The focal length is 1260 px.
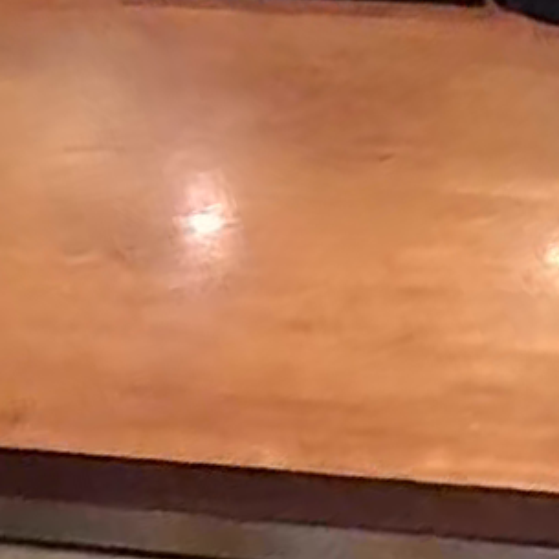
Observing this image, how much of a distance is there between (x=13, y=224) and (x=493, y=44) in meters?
0.52

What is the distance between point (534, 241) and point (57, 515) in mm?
434

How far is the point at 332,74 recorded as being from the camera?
47.18 inches

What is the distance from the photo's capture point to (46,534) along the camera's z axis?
93.9 cm

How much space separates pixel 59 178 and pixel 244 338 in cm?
24.1

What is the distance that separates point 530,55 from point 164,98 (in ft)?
1.19

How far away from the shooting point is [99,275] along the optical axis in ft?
3.21

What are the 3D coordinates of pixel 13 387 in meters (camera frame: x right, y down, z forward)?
(-0.190, 0.077, 0.902)

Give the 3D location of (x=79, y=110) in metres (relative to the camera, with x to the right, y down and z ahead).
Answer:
(-0.183, -0.154, 1.142)

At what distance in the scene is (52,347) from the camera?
925 mm

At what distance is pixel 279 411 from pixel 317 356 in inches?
2.40

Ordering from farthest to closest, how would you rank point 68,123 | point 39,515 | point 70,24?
point 70,24 → point 68,123 → point 39,515

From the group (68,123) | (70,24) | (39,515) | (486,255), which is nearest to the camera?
(39,515)

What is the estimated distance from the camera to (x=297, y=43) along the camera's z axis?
124.5 cm

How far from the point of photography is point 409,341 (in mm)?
948

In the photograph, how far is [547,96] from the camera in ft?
3.87

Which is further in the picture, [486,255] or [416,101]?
[416,101]

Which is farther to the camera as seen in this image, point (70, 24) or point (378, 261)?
point (70, 24)

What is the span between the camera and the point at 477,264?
1.01 metres

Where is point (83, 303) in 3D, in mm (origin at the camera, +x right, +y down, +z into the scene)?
(-149, 18, 957)

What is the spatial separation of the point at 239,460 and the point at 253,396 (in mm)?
56

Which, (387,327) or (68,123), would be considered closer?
(387,327)

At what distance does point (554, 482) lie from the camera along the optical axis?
86.2 centimetres
